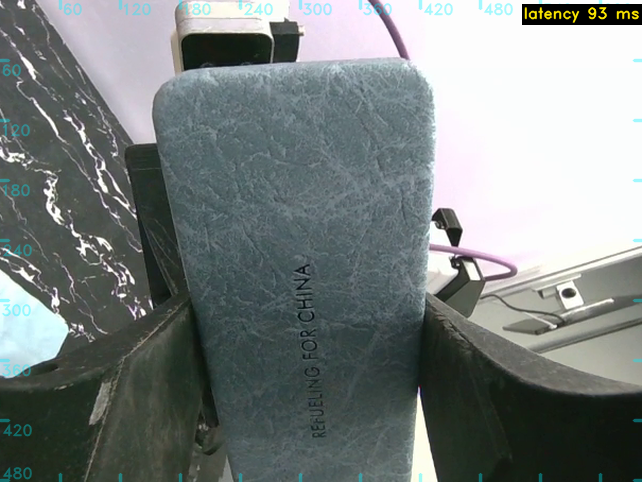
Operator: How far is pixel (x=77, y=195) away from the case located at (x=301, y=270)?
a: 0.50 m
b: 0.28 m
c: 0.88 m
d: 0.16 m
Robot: a
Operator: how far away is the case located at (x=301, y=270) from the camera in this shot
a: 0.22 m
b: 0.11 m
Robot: b
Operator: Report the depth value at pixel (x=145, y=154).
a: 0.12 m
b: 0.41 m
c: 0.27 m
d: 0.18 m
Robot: d
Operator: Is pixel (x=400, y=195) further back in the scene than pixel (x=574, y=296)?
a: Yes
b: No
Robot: b
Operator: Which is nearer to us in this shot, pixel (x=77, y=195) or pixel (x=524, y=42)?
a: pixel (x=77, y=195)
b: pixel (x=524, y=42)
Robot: a
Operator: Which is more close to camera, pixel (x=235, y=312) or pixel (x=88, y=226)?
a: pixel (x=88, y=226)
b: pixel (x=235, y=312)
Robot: b
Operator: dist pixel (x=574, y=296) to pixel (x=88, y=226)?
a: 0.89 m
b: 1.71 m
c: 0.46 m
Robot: a
